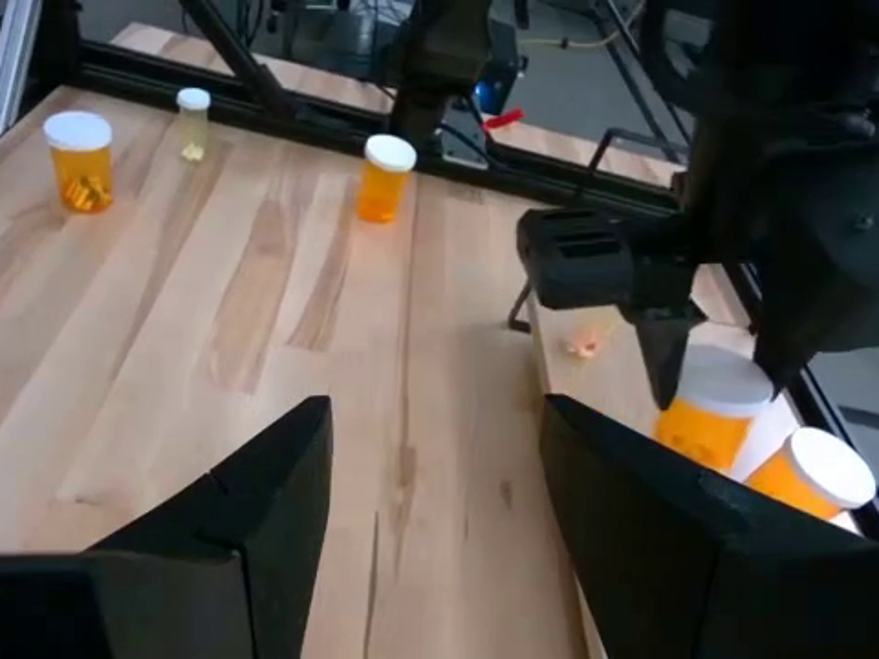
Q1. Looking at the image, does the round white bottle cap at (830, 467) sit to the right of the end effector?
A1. Yes

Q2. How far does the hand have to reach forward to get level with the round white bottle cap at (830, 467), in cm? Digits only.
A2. 16.7

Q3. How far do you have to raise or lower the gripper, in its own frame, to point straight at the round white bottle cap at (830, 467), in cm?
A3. down: 12.3

